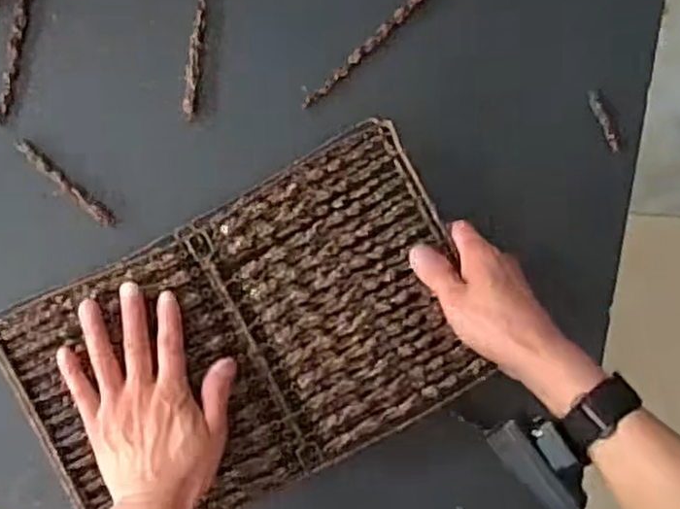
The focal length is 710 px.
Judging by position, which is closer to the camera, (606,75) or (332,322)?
(332,322)

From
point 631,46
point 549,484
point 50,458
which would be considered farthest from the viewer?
point 631,46

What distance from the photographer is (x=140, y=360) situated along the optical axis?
1.743 ft

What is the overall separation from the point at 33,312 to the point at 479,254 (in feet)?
1.15

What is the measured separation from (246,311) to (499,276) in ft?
0.64

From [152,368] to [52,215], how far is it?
0.482 ft

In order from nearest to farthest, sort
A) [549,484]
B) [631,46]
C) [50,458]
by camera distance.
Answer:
[549,484] → [50,458] → [631,46]

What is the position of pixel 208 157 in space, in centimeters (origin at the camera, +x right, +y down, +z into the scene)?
(-11.8, -8.6, 62.1)

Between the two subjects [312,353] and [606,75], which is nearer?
[312,353]

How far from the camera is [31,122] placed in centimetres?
54.7

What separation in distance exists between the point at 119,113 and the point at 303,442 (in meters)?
0.31

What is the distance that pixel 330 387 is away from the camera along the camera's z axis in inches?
22.45

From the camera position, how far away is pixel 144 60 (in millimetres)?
591

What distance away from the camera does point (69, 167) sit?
1.815 feet

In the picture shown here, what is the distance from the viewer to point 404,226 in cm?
57.2

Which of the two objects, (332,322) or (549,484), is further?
(332,322)

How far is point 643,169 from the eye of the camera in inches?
67.15

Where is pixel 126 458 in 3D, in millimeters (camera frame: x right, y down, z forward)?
(-156, 149, 513)

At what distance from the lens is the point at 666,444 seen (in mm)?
448

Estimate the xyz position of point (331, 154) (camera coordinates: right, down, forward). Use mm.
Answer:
(-8, -80, 566)

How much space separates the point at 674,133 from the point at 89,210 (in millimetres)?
1442

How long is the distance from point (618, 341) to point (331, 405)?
54.25 inches

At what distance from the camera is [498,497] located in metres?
0.67
